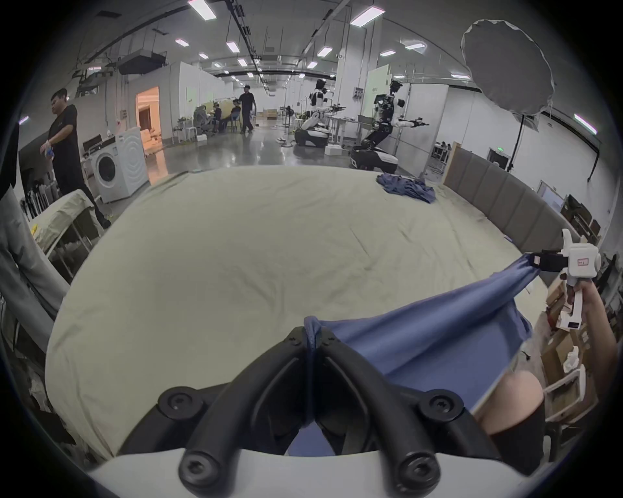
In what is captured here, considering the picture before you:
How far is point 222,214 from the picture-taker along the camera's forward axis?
513 mm

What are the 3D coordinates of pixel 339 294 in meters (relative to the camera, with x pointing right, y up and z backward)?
(0.052, -0.084, -0.339)

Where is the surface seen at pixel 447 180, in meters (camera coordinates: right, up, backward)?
(1.083, 0.559, -1.144)

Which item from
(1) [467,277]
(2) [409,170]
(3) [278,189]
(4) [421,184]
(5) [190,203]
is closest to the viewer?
(1) [467,277]

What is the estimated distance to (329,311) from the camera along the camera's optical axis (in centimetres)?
30.9

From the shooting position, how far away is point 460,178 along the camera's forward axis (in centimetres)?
101.3

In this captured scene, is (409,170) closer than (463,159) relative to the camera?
No

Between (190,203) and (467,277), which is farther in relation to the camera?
(190,203)

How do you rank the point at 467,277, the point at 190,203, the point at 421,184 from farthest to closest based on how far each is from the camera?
the point at 421,184, the point at 190,203, the point at 467,277

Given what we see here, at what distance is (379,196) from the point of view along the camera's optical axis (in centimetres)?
73.5

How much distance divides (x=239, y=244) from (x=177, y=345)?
26.1 centimetres

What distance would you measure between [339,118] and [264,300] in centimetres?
392.7

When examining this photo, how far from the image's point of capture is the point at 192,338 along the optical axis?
233 mm

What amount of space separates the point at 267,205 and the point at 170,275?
354 millimetres

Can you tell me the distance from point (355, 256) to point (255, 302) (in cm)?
24.5

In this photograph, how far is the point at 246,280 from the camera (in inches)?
13.33

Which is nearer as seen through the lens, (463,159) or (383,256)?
(383,256)

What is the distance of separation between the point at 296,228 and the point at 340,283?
0.673 feet

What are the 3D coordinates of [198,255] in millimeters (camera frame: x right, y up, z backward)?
(-260, -12, -374)

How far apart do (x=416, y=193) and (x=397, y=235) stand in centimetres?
44.4

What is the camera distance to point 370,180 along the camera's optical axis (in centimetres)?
89.4

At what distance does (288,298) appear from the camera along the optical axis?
12.61 inches

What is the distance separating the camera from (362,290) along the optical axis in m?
0.35
